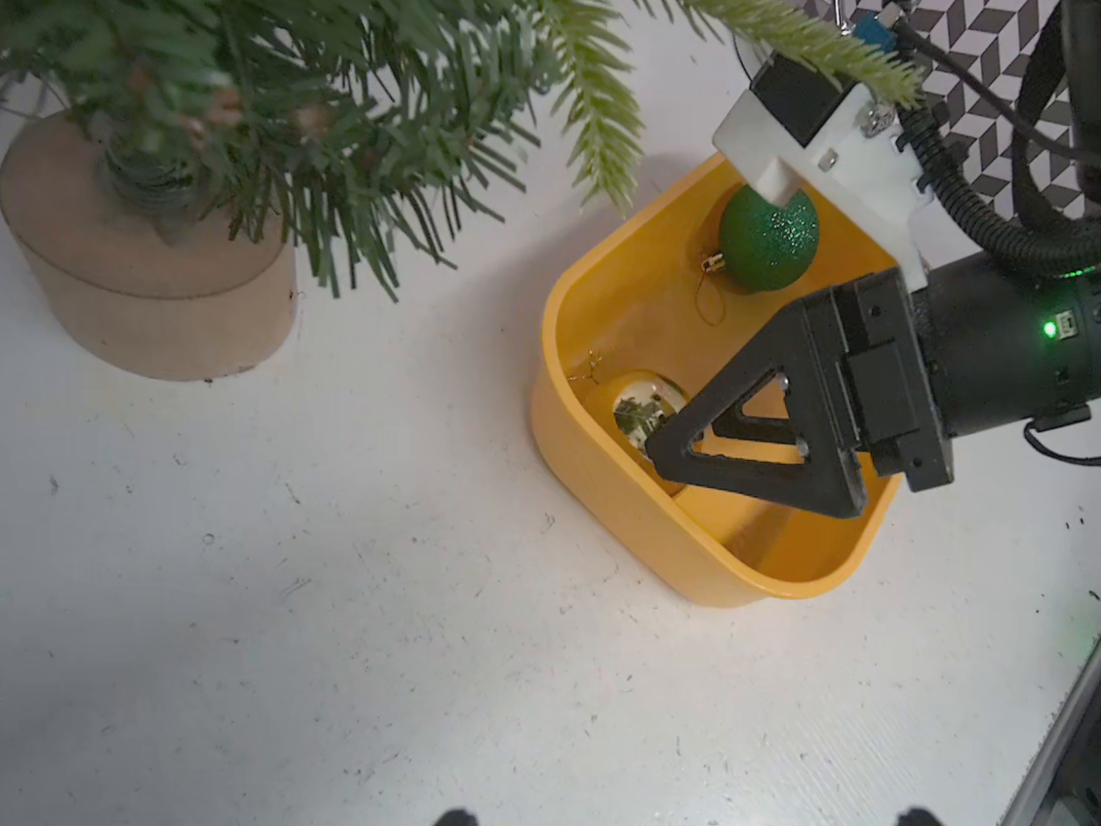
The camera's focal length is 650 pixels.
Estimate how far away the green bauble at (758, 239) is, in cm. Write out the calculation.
Real size ≈ 5.6 cm
Edge pixels: (719, 236), (818, 244)
Size in the image = √((818 - 719)² + (244 - 236)²) = 99 px
Distance = focal length × real size / size in the image = 650 × 5.6 / 99 = 36.8 cm
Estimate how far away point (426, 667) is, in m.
0.253
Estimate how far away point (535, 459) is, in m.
0.309
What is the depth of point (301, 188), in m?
0.113
